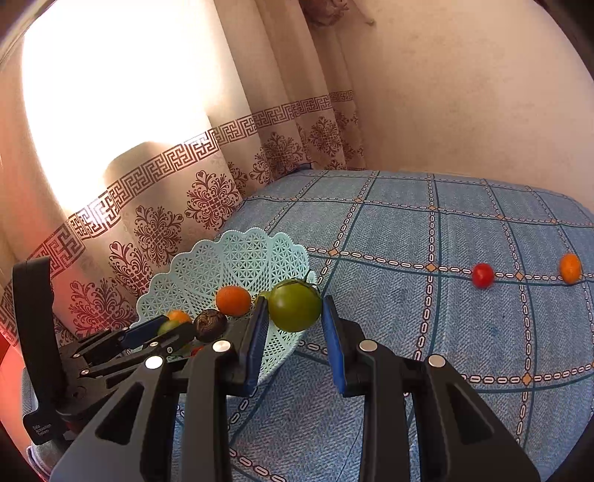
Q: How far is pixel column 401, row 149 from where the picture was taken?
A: roughly 93.3 cm
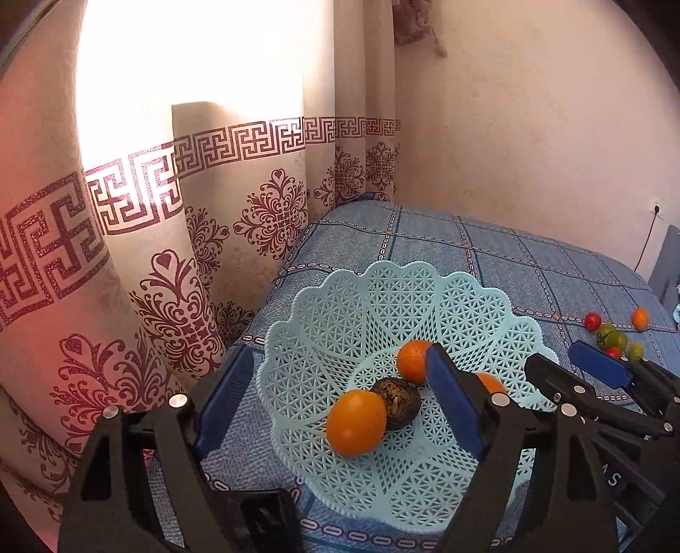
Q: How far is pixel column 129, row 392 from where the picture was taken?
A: roughly 10.9 cm
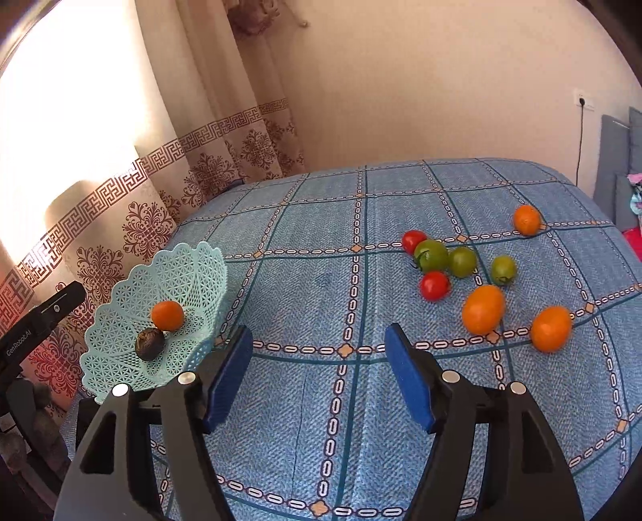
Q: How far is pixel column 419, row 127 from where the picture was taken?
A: roughly 88.0 cm
